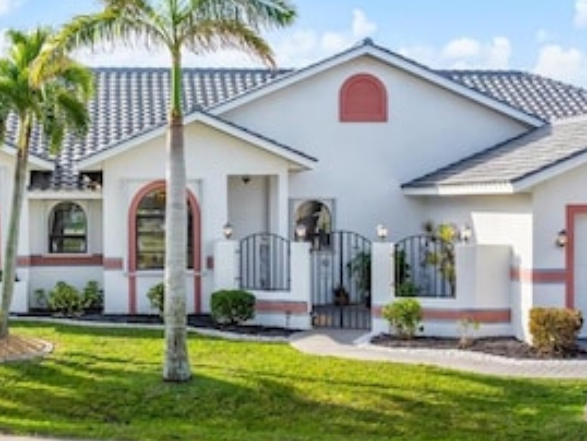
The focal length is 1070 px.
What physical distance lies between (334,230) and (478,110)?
463 cm

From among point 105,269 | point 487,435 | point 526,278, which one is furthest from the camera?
point 105,269

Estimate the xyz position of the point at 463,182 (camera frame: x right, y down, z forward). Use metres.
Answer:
(3.48, -0.79, 22.24)

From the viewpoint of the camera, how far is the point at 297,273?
21.5 m

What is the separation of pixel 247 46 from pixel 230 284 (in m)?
7.67

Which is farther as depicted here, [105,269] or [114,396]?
[105,269]

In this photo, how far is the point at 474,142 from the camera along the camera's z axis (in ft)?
86.0

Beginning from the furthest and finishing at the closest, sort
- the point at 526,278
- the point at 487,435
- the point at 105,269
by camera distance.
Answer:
the point at 105,269, the point at 526,278, the point at 487,435

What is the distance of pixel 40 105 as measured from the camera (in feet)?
59.6

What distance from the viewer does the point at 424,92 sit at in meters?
25.9

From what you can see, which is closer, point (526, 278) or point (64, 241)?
point (526, 278)

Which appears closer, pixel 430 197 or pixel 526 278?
pixel 526 278

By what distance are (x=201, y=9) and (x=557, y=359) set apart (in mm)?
8425

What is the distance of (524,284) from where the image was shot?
786 inches

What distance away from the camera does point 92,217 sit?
81.7 ft

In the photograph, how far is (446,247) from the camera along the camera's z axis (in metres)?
21.5

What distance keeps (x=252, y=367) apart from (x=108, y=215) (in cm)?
732

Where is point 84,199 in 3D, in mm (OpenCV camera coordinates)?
(-4829, -477, 24436)

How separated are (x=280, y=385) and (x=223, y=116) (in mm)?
10235

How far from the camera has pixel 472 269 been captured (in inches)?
799

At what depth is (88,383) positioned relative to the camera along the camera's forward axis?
16486mm

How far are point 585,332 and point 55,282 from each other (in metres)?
11.7

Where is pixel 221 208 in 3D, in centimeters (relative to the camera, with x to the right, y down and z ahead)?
(-160, -27, 2367)
